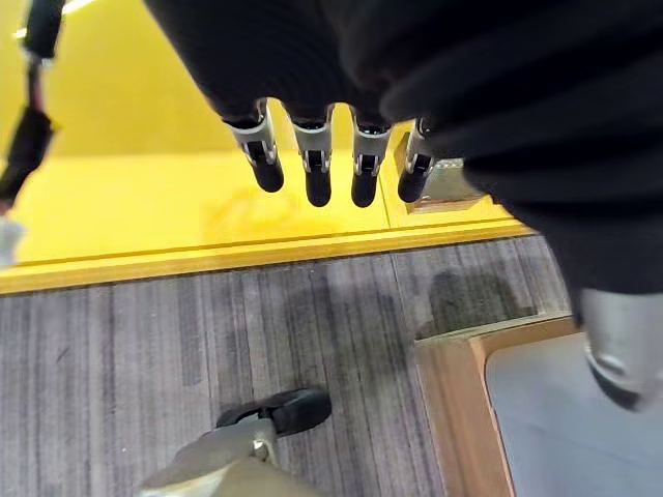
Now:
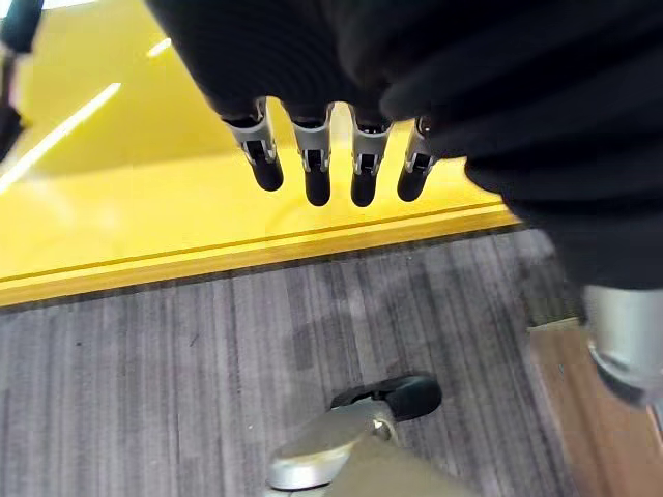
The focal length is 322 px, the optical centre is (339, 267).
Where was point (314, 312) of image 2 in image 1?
[206, 324]
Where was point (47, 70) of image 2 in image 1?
out of view
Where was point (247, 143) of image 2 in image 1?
on the gripper
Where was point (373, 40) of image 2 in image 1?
on the gripper
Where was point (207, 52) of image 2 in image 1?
on the gripper
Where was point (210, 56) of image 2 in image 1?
on the gripper
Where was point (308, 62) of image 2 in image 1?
on the gripper
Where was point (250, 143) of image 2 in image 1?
on the gripper
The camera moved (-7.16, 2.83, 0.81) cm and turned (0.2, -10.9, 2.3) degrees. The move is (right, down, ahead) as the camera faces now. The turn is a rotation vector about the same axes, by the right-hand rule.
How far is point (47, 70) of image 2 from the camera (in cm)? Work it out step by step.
Same point in image 1: out of view, so can't triangulate
Depth by eye ~ 44.8 cm
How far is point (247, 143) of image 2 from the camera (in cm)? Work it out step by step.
Same point in image 1: it moves with the camera, so can't triangulate
Depth by eye ~ 13.6 cm
